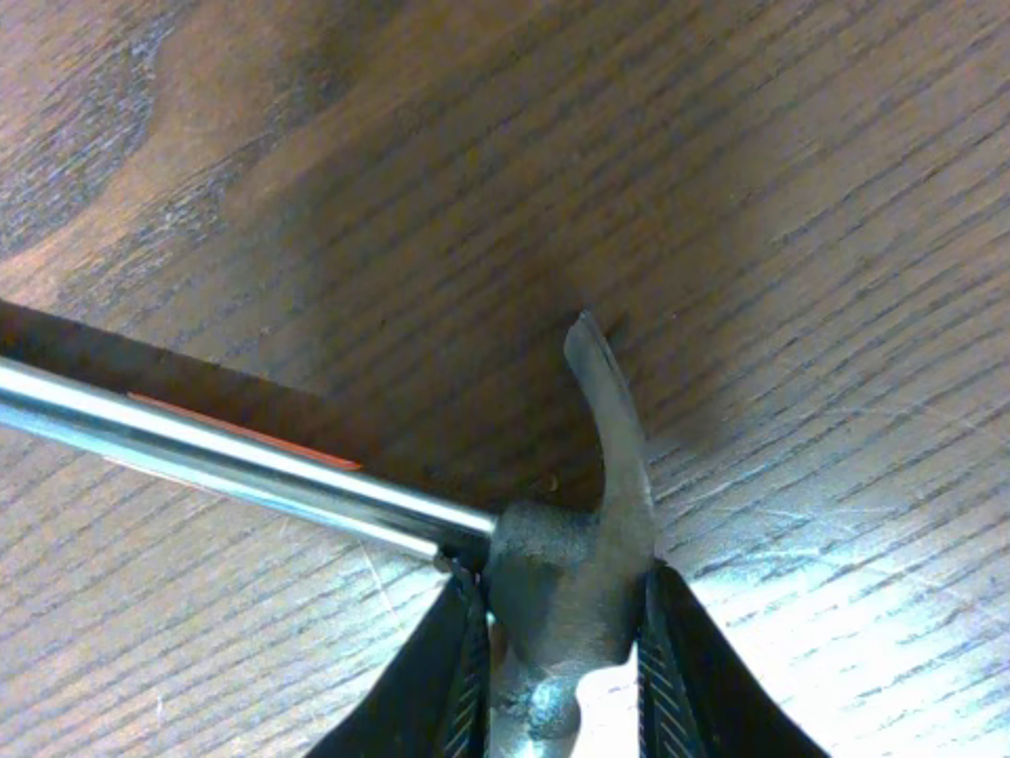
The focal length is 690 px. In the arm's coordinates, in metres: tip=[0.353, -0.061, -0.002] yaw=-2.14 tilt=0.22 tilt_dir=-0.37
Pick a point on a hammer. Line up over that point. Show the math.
Hammer: pixel (621, 506)
Spot straight below the gripper: (554, 626)
Gap right in the image ≈ 0.009 m
Gap up in the image ≈ 0.016 m
Image right, in the arm's axes = (cos(yaw), sin(yaw)) = (cos(-2.14), sin(-2.14)) = (-0.539, -0.842)
Image up, in the arm's axes = (-sin(yaw), cos(yaw)) = (0.842, -0.539)
Move = gap right × image right + gap up × image up = 0.009 × (-0.539, -0.842) + 0.016 × (0.842, -0.539) = (0.009, -0.016) m
Goal = tip + move = (0.353, -0.061) + (0.009, -0.016) = (0.362, -0.077) m
Distance to move = √(0.009² + (-0.016)²) = 0.018 m
Lined up before moving (within 0.02 m)? 0.018 < 0.02, so yes
